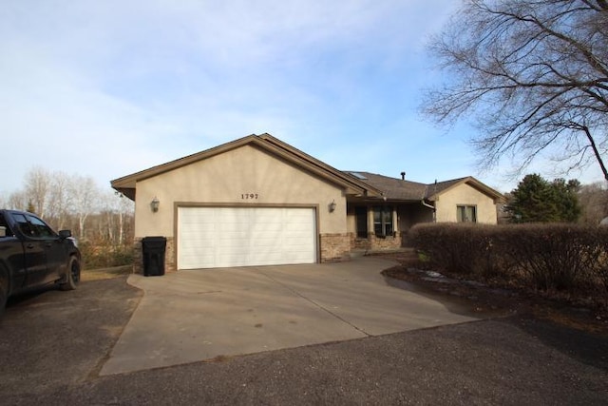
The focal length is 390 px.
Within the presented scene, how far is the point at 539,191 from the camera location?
2741 centimetres

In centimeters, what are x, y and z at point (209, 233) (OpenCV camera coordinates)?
(-317, 102, 1296)

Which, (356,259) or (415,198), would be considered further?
(415,198)

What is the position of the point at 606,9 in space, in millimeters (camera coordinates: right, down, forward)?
(7626, -4861, 9750)

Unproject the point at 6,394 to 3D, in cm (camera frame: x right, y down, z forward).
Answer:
(-283, 181, 368)

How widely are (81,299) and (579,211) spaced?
31917 millimetres

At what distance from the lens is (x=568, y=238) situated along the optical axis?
23.8 ft

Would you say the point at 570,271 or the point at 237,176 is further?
the point at 237,176

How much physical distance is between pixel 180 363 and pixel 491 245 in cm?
773

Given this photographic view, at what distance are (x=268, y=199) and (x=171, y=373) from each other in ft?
31.8

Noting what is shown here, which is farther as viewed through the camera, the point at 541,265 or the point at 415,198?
the point at 415,198

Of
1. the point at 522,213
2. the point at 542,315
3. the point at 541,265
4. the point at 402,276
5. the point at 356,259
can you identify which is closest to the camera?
the point at 542,315

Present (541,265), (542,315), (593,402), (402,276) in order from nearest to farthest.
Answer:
(593,402), (542,315), (541,265), (402,276)

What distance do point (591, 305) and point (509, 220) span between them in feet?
82.0

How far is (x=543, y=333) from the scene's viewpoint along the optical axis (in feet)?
18.3

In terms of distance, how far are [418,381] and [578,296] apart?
507cm

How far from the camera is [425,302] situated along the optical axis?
7.62 metres

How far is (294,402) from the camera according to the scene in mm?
3520

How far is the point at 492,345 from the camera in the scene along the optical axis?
5059 millimetres

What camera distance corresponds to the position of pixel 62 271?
8.23m

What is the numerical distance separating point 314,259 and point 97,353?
993 cm

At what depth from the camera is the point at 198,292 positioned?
341 inches

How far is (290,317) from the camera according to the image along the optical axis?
6.44 metres
